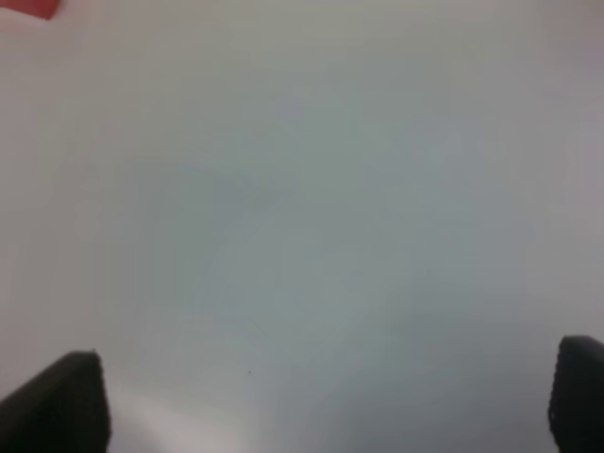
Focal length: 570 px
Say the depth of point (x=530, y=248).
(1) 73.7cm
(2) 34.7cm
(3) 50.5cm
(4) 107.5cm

2

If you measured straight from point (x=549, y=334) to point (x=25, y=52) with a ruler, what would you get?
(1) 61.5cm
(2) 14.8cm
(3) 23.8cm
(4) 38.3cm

4

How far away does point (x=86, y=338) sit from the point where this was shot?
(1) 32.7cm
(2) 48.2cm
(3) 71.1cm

1

